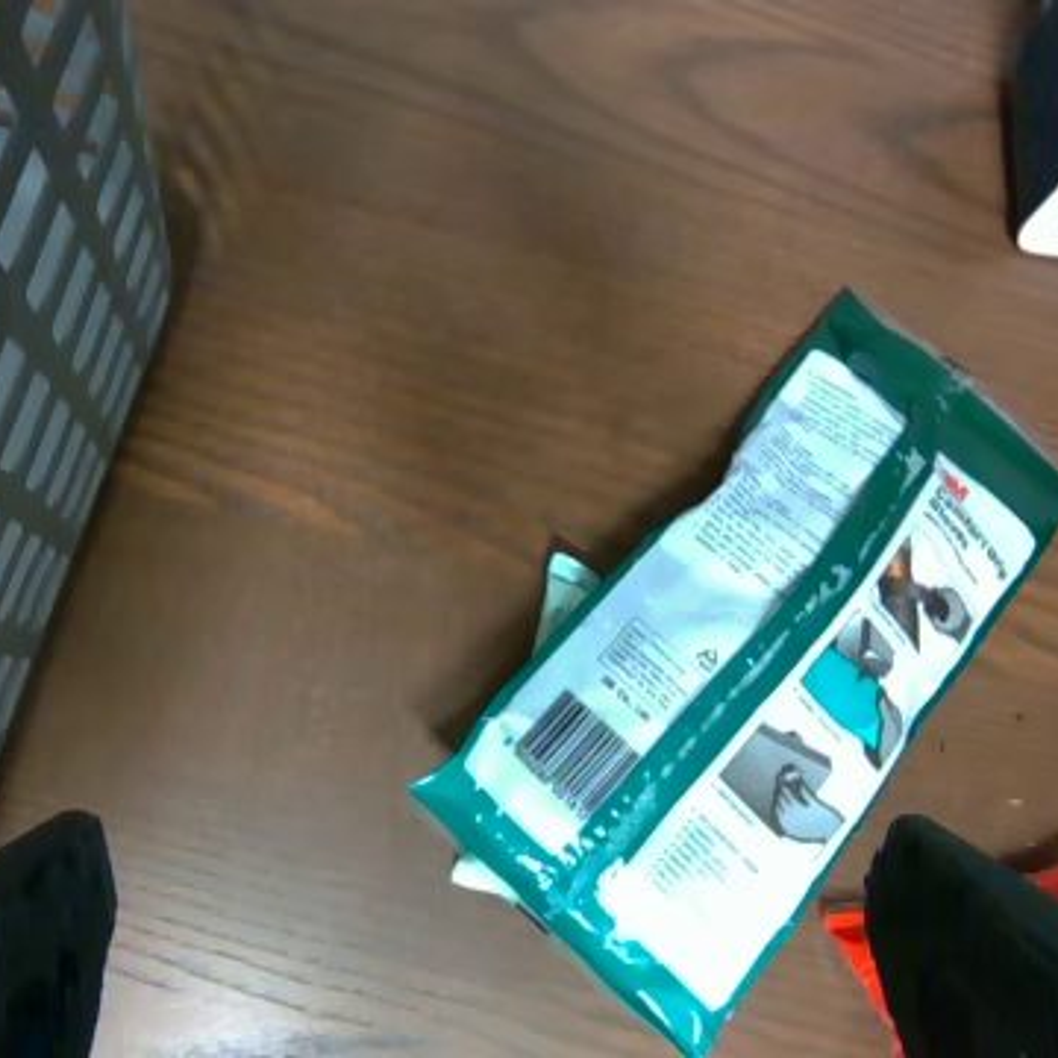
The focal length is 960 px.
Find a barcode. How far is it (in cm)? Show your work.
Pixel: (577, 753)
Opposite edges: (540, 718), (611, 789)
Size in the image = sqrt((611 - 540)^2 + (789 - 718)^2) = 100 px
Real size: about 3.5 cm
Depth = focal length * real size / size in the image = 960 * 3.5 / 100 = 33.6 cm
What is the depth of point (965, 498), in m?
0.40
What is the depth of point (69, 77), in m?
0.22
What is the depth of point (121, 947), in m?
0.35
